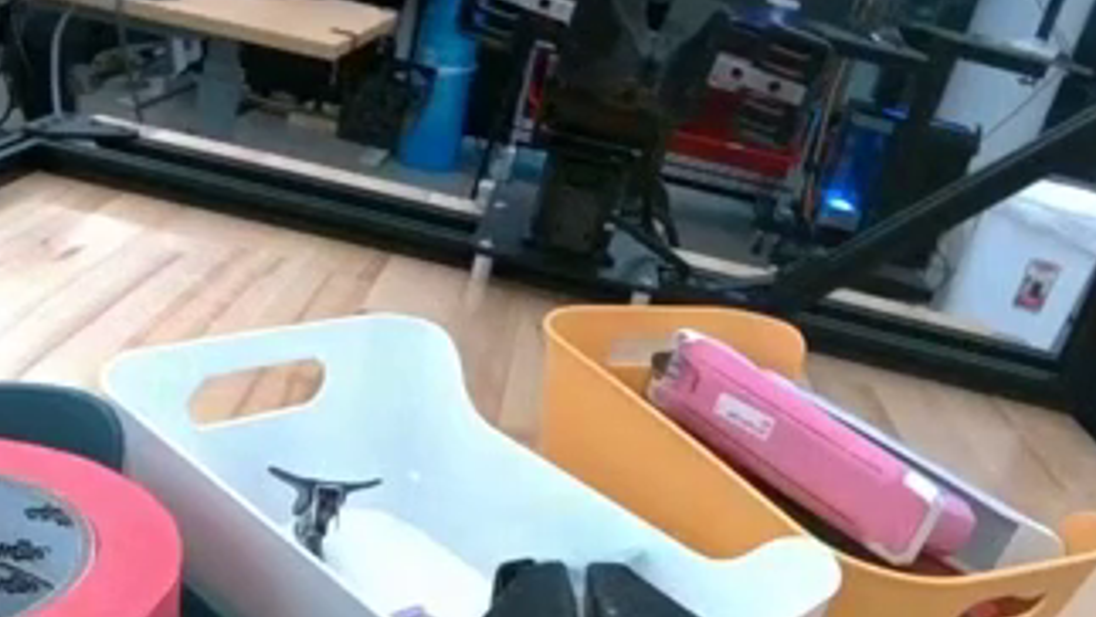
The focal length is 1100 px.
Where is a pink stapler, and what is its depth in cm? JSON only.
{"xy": [741, 408], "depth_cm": 43.9}
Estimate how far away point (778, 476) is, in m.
0.420
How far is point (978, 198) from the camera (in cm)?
69.2
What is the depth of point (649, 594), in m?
0.098
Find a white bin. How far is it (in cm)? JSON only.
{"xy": [388, 425], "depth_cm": 41.8}
